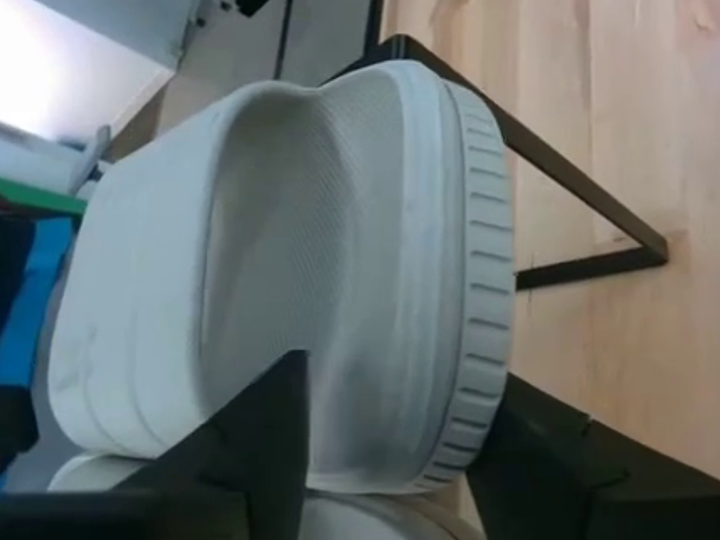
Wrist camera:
Operator: Give me the range from the camera to pixel (347, 214). Use inches.
Robot: 4.9 inches
Operator: Given 3 inches, is the grey slide @ (312, 283) nearer the camera than that? (yes/no)
Robot: No
Operator: Report the depth value at pixel (41, 116). Use inches.
Robot: 133.3 inches
